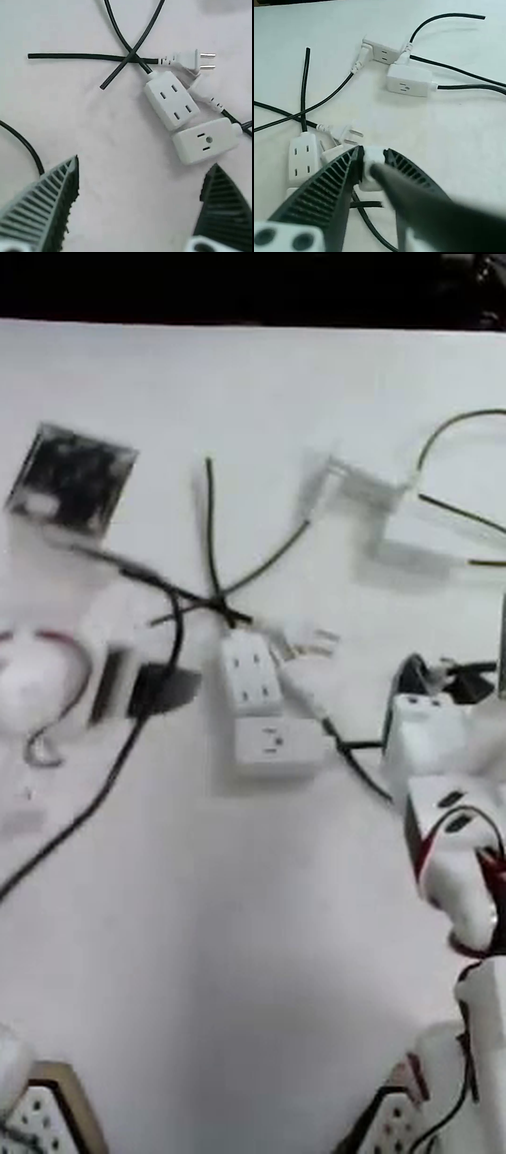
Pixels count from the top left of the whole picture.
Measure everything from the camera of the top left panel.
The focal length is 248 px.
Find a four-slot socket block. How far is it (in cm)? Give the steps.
Position in the image: (171, 99)
Endpoints: (152, 73), (186, 122)
Apparent span = sqrt((186 - 152)**2 + (122 - 73)**2) = 60 px
Actual span ~ 5.3 cm
Depth = focal length * actual span / apparent span = 248 * 5.3 / 60 = 21.9 cm
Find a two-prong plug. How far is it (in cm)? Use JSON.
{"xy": [187, 59], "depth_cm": 23.4}
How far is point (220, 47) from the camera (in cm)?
24.5
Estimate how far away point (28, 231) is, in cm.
8.1
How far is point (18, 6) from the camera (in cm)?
26.9
